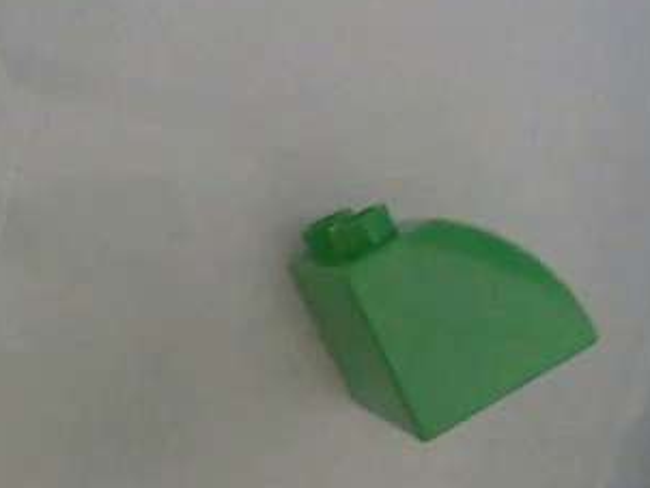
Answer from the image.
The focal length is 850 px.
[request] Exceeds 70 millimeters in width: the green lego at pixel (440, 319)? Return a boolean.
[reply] false
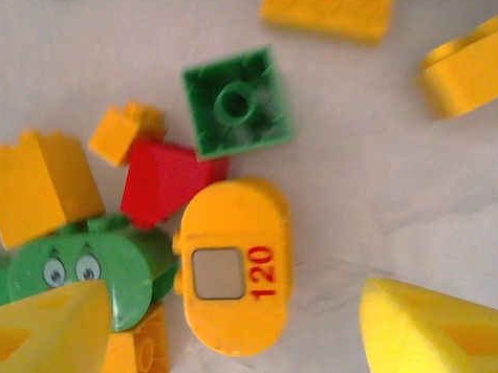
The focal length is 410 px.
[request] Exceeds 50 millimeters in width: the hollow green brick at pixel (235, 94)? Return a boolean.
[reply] false
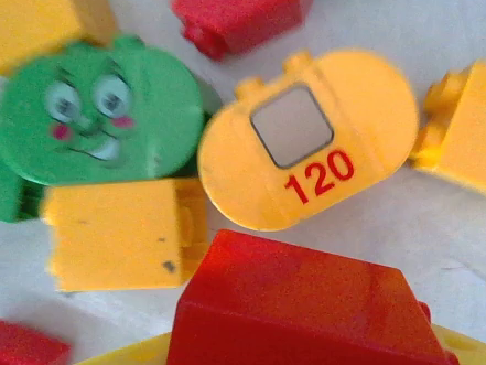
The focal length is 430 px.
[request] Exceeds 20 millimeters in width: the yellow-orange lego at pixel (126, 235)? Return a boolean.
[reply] true
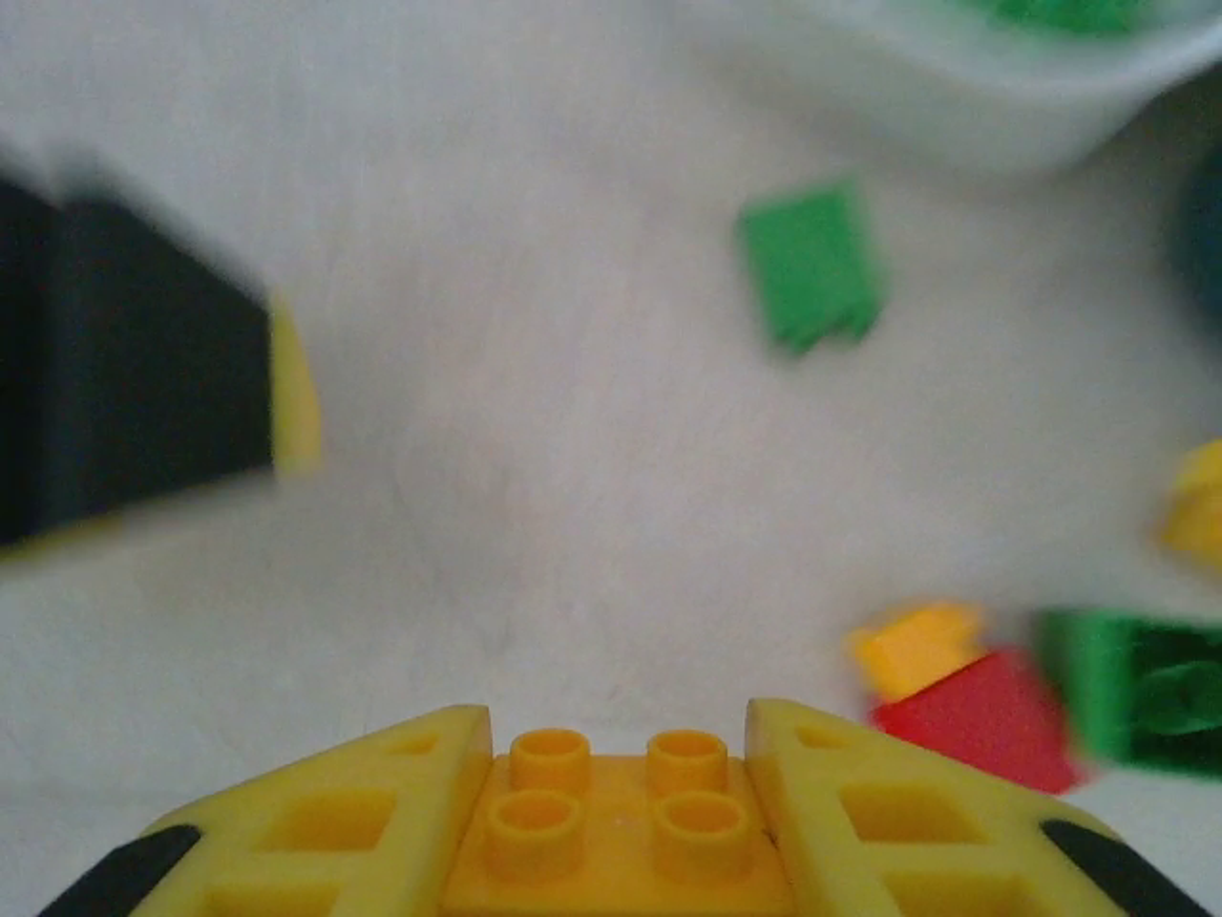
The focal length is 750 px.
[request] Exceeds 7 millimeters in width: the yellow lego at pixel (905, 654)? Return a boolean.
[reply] true
